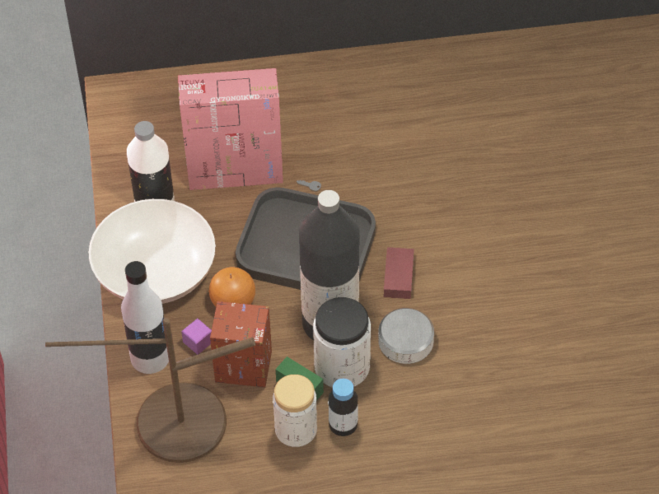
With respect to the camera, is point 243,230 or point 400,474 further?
point 243,230

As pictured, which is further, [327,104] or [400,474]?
[327,104]

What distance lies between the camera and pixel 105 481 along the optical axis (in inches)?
139.42

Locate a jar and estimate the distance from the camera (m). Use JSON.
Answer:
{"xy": [342, 341], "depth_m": 2.521}

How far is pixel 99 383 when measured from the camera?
3.68m

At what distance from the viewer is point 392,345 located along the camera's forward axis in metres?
2.63

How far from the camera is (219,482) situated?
253.4cm

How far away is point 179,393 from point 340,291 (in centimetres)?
28.0

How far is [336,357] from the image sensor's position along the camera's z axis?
100.46 inches

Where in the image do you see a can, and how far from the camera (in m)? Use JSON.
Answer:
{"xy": [406, 335], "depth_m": 2.642}

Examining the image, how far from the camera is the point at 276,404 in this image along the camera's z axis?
2501mm

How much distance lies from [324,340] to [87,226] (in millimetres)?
1504

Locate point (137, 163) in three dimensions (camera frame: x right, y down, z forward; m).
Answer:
(-0.302, -0.131, 2.727)

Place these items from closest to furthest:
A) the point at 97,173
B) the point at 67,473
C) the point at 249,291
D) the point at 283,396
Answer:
the point at 283,396
the point at 249,291
the point at 97,173
the point at 67,473

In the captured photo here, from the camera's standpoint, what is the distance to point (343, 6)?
295.9 cm

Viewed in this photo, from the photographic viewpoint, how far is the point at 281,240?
2.79 meters

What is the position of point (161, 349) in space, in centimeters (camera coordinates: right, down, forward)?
(-25.3, 15.4, 261.0)

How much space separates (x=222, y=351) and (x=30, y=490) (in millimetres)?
1232

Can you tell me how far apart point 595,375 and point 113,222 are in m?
0.80
